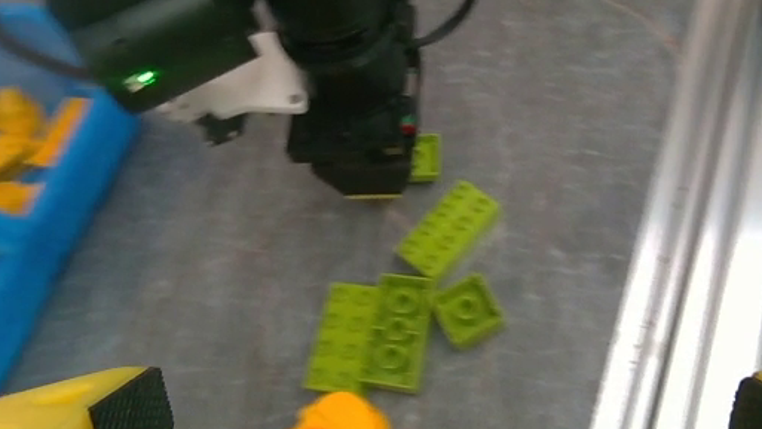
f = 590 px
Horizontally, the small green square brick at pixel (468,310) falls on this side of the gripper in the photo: right
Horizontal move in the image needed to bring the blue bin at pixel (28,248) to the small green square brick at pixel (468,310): right.
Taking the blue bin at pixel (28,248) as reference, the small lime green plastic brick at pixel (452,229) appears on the right side in the photo.
